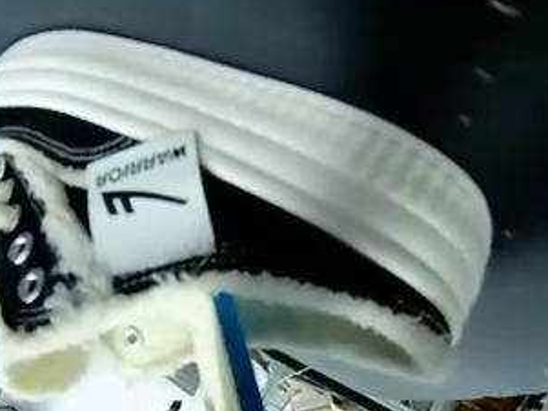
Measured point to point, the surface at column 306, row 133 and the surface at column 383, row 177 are 2.2 centimetres apart.
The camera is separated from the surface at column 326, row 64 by 9.4 centimetres.
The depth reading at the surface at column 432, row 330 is 8.7 centimetres.
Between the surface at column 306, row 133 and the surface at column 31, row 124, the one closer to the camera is the surface at column 306, row 133.
